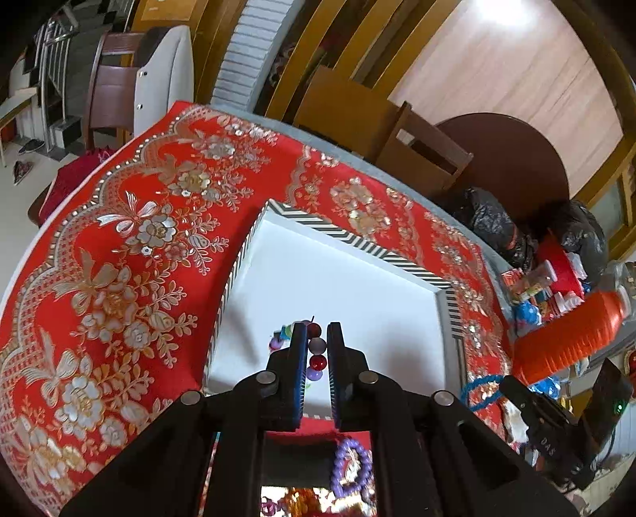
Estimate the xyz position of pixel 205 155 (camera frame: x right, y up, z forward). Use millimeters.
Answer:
(-185, 183, 340)

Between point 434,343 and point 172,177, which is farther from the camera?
point 434,343

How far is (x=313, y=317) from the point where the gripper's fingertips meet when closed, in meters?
0.141

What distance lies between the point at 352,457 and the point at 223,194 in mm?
363

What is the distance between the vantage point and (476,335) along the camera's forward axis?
1.326 ft

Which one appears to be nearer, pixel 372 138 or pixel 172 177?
pixel 172 177

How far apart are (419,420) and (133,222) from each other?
1.041 ft

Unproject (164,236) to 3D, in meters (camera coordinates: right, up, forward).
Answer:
(-0.177, 0.036, 0.240)

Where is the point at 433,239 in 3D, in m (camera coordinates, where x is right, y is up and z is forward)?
(0.261, 0.063, 0.512)

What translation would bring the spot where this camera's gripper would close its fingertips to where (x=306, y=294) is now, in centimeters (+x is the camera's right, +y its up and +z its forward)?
(-1.4, 0.4, 15.2)

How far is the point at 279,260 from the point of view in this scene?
29.1cm

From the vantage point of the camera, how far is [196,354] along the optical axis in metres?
0.195

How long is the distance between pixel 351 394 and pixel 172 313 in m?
0.201

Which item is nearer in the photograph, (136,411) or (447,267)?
(136,411)

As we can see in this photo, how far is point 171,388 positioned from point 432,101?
127.8 centimetres

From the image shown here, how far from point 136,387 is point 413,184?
1062mm

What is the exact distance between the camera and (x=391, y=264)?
357 millimetres

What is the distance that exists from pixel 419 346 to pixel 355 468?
7.56 inches

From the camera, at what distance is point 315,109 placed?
823 millimetres

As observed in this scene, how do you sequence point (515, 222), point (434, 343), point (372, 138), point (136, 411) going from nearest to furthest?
point (136, 411) → point (434, 343) → point (372, 138) → point (515, 222)

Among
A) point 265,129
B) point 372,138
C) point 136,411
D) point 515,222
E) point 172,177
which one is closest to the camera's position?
point 136,411

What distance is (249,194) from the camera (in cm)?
33.4

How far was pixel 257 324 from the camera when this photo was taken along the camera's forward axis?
0.777ft

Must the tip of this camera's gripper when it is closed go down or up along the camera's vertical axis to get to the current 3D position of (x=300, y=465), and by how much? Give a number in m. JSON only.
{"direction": "down", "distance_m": 0.131}

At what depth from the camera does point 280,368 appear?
8.1 centimetres

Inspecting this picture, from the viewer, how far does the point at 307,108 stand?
82.5cm

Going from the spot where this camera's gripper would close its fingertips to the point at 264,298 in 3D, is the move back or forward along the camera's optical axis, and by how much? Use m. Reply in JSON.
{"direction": "forward", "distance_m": 0.126}
